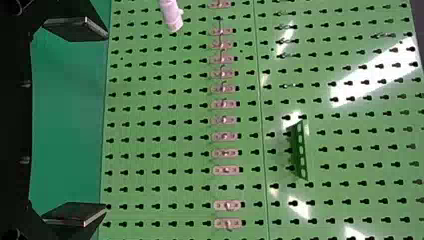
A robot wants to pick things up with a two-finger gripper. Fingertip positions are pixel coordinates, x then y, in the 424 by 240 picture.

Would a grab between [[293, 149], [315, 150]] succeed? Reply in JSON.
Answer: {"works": true}

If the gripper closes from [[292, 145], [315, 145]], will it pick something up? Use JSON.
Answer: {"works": true}

